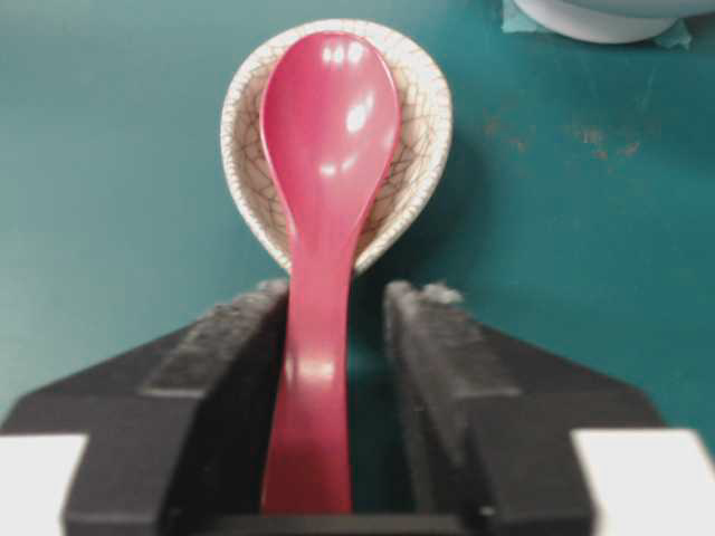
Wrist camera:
- pixel (231, 69) or pixel (51, 218) farther away: pixel (231, 69)
- dist pixel (345, 54) to pixel (658, 251): 4in
- sensor-to-speckled dish @ (430, 124) distance: 8in
- pixel (345, 54) depth estimate: 8in
- range to pixel (368, 63): 8in
